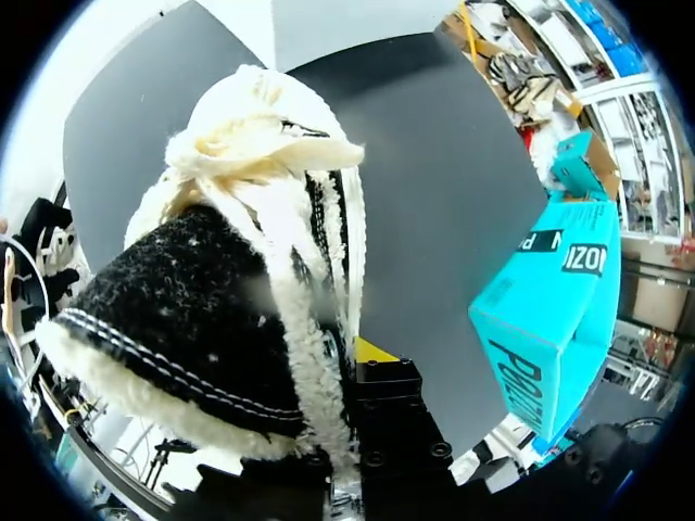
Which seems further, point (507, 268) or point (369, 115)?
point (507, 268)

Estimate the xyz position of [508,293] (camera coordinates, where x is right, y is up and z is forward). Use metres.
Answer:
(0.203, -0.046, 0.239)

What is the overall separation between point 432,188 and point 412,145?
56 mm

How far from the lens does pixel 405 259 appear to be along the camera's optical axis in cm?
25.3

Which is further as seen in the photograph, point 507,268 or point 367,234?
point 507,268

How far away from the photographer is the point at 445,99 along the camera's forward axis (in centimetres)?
24.4

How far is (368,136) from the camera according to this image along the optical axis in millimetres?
230

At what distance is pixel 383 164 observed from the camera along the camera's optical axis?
237 millimetres

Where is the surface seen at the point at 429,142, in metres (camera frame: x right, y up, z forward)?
(0.099, 0.142, 0.245)

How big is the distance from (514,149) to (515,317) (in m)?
0.274

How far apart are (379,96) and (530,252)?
0.980 ft

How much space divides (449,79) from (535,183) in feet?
0.767

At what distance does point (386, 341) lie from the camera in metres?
0.260

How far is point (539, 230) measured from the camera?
10.84 inches

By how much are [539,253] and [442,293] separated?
16.3cm

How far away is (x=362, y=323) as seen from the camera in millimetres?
251

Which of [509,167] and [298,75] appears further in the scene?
[509,167]

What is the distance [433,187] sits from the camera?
252 millimetres

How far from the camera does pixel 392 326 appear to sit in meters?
0.259

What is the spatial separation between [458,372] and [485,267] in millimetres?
166

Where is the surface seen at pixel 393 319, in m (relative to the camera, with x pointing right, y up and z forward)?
(0.052, -0.072, 0.258)
